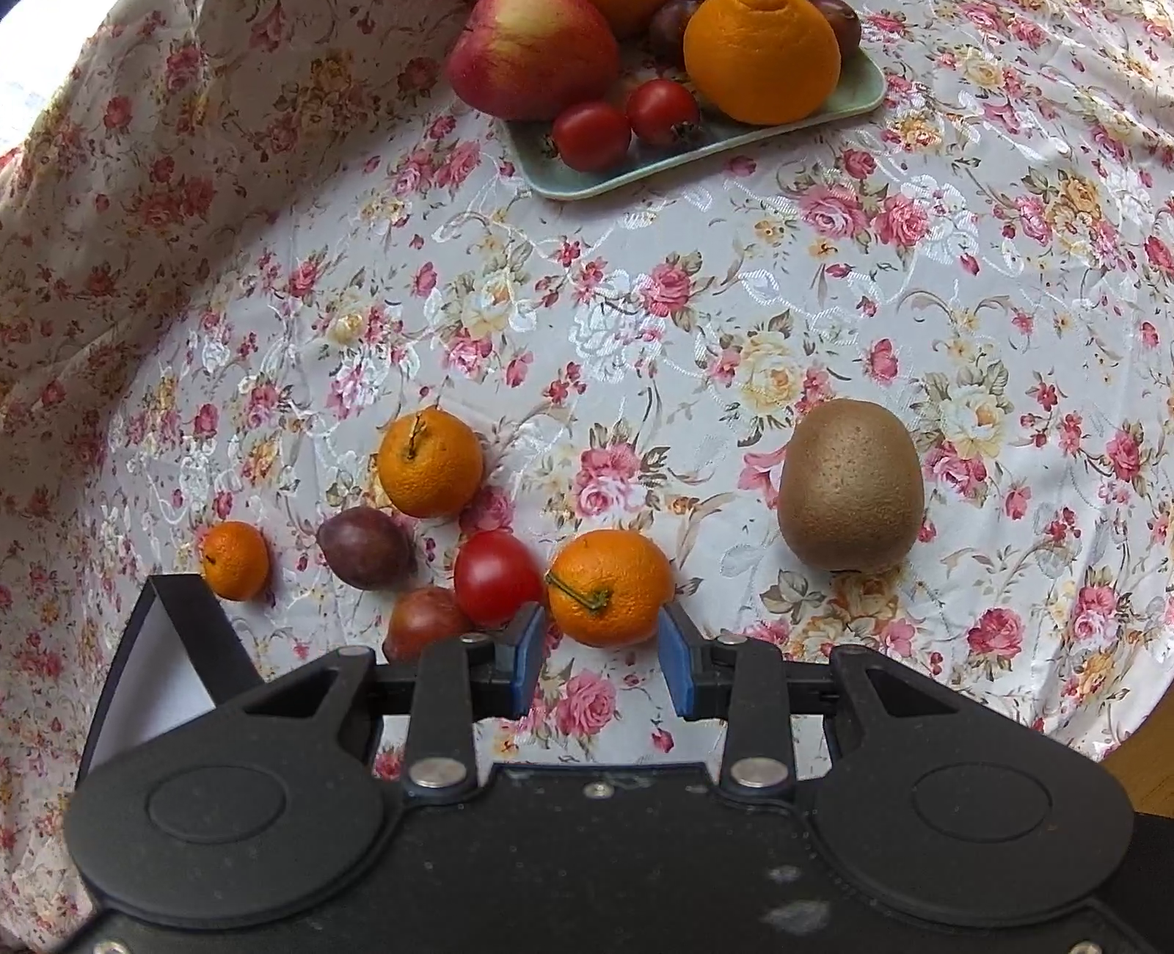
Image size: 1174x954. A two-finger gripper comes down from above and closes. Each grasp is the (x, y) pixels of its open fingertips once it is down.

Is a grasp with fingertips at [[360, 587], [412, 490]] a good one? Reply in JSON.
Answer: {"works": false, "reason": "blocked"}

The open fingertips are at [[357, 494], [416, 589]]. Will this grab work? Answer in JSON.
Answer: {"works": true}

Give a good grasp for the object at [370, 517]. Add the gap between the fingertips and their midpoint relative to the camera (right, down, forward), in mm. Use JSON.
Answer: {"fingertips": [[335, 508], [423, 586]], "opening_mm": 59, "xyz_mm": [-100, 28, 226]}

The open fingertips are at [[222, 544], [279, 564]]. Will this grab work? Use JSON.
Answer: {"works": true}

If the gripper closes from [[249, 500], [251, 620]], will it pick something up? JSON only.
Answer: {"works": true}

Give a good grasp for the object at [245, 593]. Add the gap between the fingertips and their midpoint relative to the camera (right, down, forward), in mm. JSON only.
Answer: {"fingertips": [[246, 503], [252, 619]], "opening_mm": 62, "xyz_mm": [-188, 42, 244]}

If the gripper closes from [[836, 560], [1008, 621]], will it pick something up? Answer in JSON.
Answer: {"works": false, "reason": "finger_hits_object"}

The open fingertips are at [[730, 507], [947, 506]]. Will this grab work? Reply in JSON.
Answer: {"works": true}

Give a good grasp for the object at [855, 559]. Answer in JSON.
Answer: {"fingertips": [[813, 380], [873, 599]]}

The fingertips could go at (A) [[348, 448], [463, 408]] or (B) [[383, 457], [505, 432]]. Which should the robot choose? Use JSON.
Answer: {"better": "B", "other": "slips"}

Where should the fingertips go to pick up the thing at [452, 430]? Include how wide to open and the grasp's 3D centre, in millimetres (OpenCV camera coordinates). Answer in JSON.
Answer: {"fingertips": [[427, 545], [459, 390]], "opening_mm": 65, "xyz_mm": [-66, -6, 219]}

